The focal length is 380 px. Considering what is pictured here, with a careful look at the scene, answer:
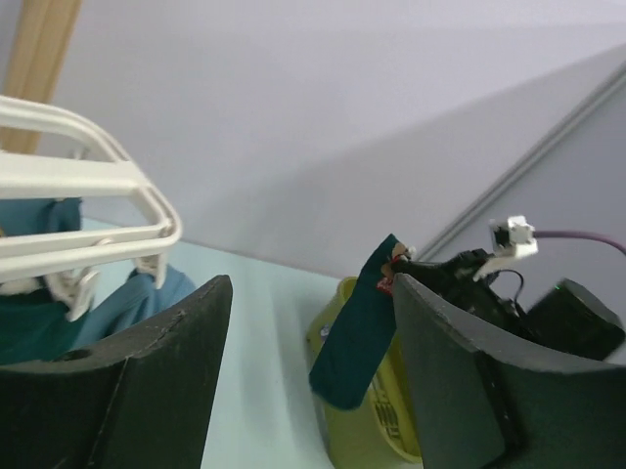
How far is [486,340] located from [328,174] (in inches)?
30.34

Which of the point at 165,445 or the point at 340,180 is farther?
the point at 340,180

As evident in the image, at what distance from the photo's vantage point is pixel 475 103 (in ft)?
2.724

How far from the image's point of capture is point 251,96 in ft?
2.177

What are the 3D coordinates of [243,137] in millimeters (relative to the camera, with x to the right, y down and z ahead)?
(-124, -200, 714)

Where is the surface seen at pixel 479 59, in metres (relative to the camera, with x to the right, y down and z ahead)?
(0.334, -0.370, 0.754)

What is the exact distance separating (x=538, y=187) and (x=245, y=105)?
0.809 m

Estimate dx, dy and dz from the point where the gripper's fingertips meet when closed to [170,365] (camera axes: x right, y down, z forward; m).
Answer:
(-0.031, 0.010, -0.058)

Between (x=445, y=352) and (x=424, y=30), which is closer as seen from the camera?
(x=445, y=352)

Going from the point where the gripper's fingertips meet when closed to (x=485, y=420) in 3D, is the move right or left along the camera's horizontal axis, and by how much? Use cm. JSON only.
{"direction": "right", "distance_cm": 3.5}

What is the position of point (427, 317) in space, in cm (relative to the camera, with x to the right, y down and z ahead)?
(3.3, 2.0, 10.8)

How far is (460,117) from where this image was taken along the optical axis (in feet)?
2.770

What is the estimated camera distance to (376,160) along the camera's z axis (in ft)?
2.795

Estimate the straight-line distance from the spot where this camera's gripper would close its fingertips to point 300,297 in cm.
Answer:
81.8

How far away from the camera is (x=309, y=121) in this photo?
0.733 metres

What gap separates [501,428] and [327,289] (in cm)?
98.1

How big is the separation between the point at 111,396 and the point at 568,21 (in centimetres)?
99.9

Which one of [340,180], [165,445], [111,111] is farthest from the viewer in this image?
[340,180]

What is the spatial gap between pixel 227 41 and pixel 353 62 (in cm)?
22.0

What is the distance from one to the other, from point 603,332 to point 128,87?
677 mm

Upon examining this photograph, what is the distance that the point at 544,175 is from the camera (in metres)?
1.023

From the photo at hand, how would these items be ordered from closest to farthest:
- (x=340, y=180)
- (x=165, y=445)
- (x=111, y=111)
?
(x=165, y=445) < (x=111, y=111) < (x=340, y=180)

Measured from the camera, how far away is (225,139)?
0.707 m

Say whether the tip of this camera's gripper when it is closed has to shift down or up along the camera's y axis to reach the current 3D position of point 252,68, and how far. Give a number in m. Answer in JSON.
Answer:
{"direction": "up", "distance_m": 0.308}

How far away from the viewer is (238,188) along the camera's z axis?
2.601 feet

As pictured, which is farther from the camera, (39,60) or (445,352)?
(39,60)

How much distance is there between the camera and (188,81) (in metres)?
0.617
